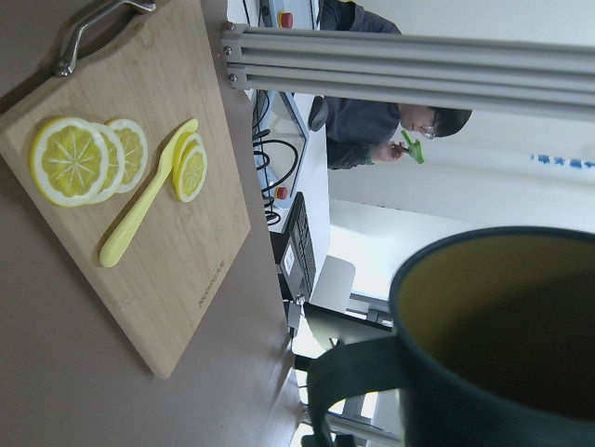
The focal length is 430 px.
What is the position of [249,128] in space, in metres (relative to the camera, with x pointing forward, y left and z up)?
(0.590, 0.066, 0.134)

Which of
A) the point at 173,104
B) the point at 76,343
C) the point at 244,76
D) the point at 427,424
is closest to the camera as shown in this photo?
the point at 427,424

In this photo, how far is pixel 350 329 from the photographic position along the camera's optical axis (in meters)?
1.015

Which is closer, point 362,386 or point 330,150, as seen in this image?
point 362,386

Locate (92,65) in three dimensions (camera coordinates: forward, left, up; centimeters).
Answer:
(29.9, 14.2, 11.1)

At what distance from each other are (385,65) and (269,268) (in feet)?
1.478

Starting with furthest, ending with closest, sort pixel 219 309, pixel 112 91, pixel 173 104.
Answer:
1. pixel 219 309
2. pixel 173 104
3. pixel 112 91

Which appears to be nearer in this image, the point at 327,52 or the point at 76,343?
the point at 76,343

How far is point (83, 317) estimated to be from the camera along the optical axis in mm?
356

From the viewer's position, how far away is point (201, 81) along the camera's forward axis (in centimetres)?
43.6

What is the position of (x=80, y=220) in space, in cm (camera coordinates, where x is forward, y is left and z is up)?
(31.2, 15.7, 0.4)

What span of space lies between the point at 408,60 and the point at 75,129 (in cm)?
31.6

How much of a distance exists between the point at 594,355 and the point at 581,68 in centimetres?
33.7

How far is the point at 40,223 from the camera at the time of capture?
0.984ft

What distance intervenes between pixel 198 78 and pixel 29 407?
0.318 metres

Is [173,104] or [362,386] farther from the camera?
[173,104]

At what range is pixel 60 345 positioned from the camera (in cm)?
33.8

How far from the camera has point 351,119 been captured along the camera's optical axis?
166.1 cm

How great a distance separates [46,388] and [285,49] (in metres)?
0.387

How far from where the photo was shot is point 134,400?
17.75 inches

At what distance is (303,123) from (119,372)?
2.576ft

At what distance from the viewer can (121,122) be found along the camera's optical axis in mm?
329

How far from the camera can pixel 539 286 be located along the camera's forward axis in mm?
158
